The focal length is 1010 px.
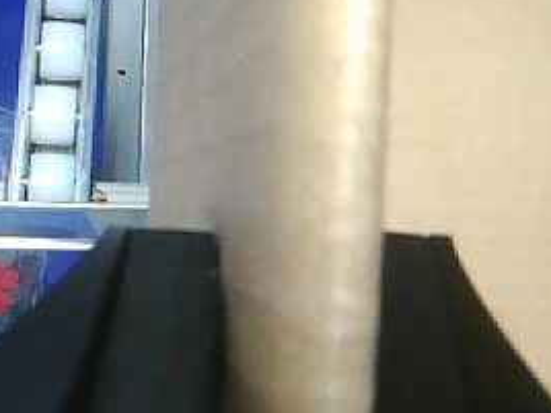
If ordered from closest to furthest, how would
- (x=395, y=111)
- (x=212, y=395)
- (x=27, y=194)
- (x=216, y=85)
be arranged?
(x=212, y=395) < (x=216, y=85) < (x=395, y=111) < (x=27, y=194)

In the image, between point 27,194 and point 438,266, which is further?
point 27,194

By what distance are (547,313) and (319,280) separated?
0.863 ft

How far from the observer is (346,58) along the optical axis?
0.082 metres

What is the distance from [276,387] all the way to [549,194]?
265 mm

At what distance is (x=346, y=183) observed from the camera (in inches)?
3.29

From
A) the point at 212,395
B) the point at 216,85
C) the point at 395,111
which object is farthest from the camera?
the point at 395,111

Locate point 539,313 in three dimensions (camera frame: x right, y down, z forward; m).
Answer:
(0.084, 0.033, 0.332)

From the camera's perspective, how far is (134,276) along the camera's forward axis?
10.5cm

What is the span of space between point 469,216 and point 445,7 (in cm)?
6.9

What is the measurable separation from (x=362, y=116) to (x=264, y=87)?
1.3 centimetres

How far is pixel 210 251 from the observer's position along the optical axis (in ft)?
0.357

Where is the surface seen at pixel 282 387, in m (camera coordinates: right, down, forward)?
(0.001, 0.015, 0.088)

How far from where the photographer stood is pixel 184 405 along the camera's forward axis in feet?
0.286

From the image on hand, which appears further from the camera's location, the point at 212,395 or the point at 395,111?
the point at 395,111

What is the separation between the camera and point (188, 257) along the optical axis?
108 mm

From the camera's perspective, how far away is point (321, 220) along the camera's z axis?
0.278 ft

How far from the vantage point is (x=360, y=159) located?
3.28 inches

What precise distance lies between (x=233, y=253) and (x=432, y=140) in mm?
233

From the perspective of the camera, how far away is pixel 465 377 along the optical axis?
0.301 ft

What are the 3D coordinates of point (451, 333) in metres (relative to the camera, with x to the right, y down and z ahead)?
(0.016, 0.012, 0.097)

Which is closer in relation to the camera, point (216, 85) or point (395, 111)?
point (216, 85)

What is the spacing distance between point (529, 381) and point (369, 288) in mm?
20
